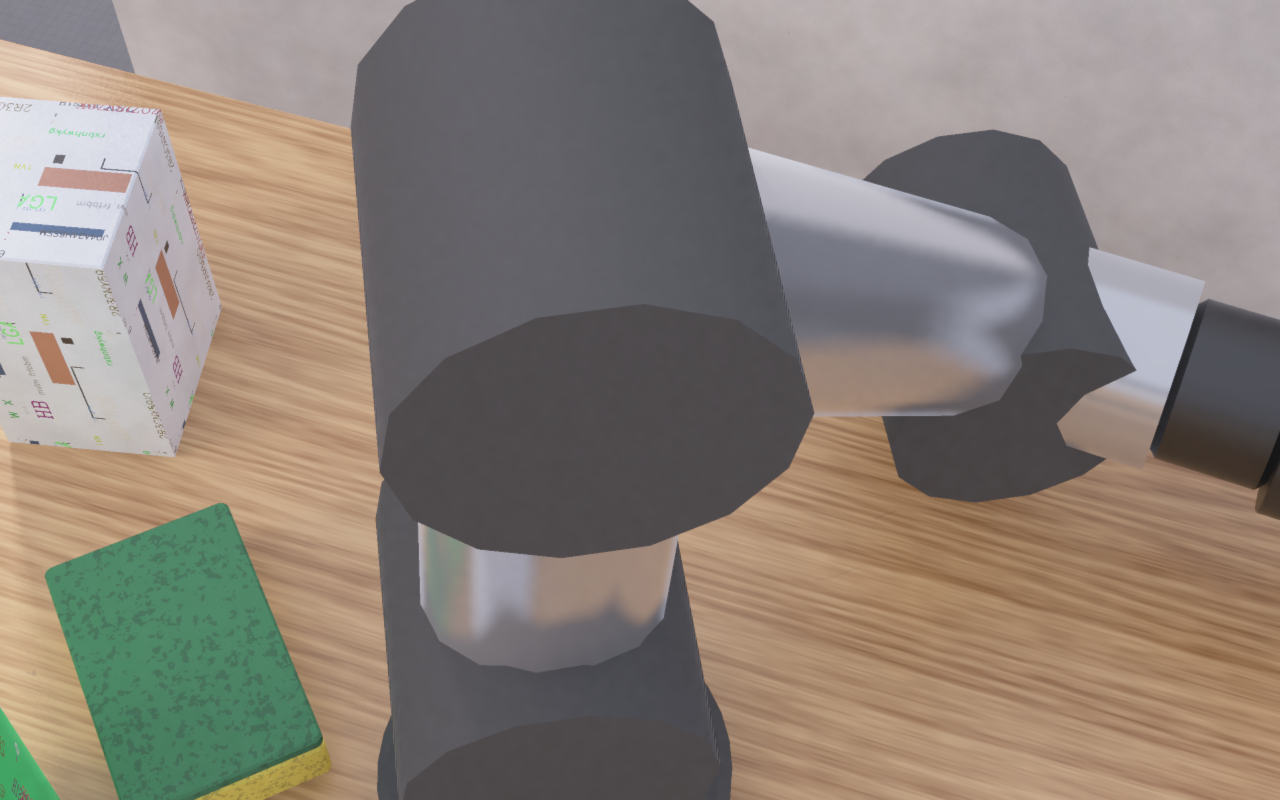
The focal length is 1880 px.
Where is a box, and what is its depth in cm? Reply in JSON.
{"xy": [98, 280], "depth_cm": 66.4}
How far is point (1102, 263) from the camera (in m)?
0.660
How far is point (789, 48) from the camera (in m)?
1.052
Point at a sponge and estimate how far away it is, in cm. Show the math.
Location: (186, 665)
Edges: (89, 709), (281, 635)
Size in pixels = sqrt((281 - 89)**2 + (709 - 635)**2) = 206 px
Real size ~ 7.1 cm
Distance from the camera = focal length * real size / size in pixels = 1880 * 7.1 / 206 = 64.8 cm
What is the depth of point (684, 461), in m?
0.410
